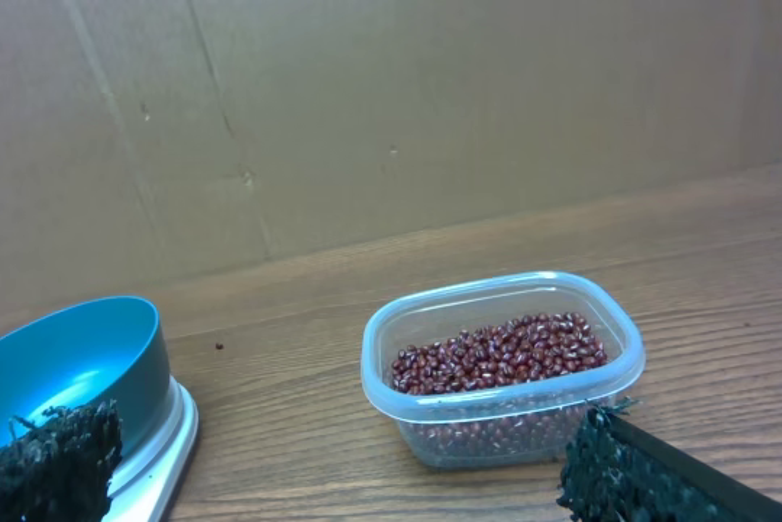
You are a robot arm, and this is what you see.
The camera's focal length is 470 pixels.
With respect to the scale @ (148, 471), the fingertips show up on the right side of the frame.
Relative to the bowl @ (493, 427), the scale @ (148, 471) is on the left in the image.
